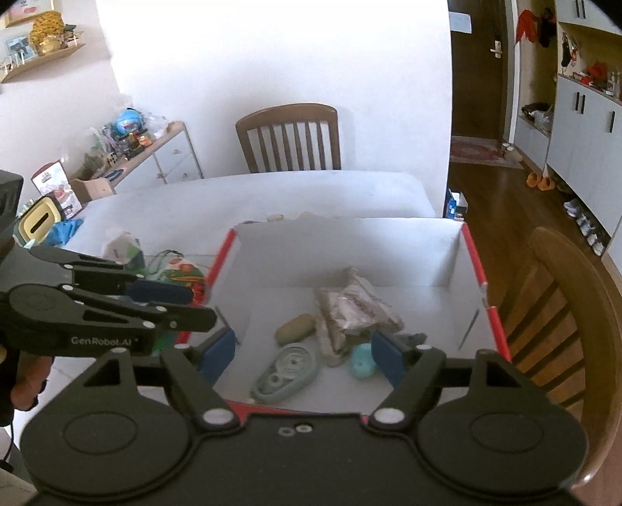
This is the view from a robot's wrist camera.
Operator: which of the point at (479, 157) and the point at (144, 102) does the camera see from farther away
Tell me briefly.
Robot: I'd go with the point at (479, 157).
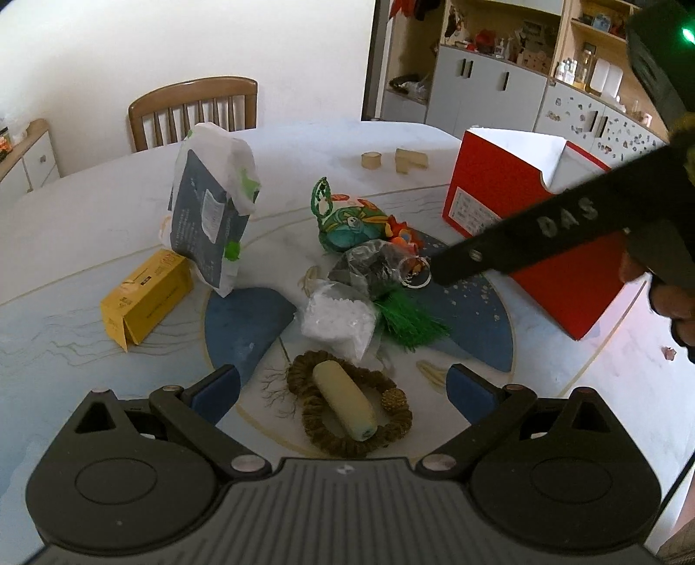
Operator: which of the point at (161, 250) and the point at (408, 547) does the camera see from farther away
Tell me briefly.
Robot: I'd go with the point at (161, 250).
